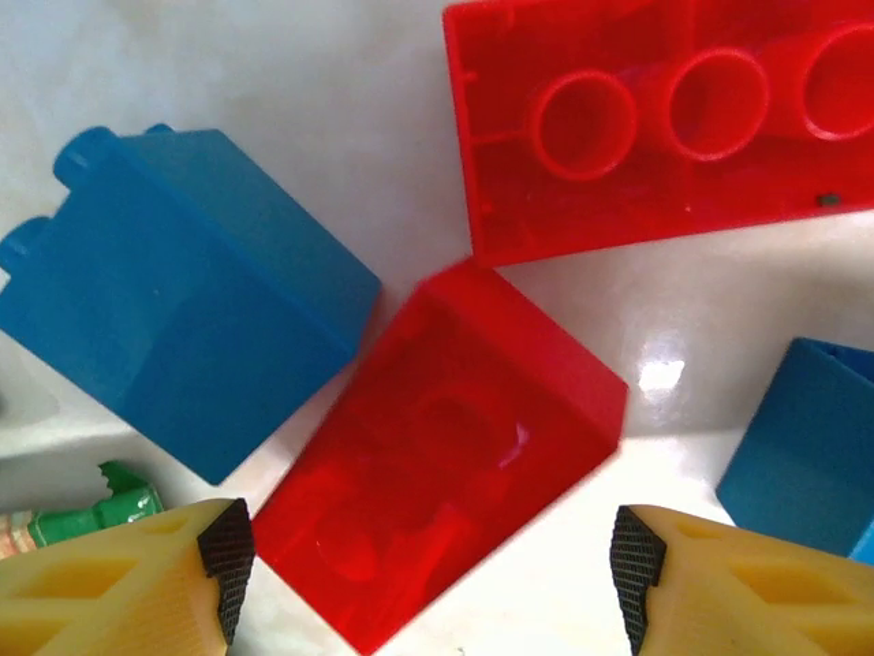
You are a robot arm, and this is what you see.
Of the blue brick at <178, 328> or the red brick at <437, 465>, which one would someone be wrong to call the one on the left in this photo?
The red brick.
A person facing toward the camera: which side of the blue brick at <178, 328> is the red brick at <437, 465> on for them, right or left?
Left.
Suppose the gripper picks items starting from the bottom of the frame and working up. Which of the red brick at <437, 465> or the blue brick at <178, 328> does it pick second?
The blue brick.
